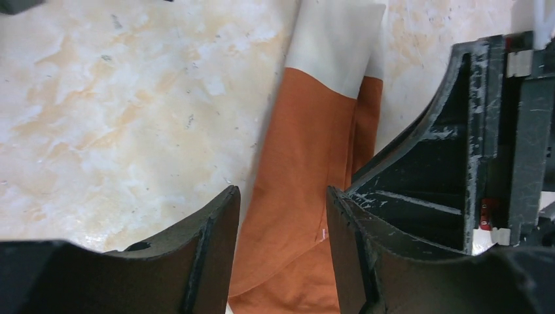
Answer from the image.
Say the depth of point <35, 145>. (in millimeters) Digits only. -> 183
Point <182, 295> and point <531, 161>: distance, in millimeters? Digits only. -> 141
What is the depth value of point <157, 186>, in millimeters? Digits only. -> 201
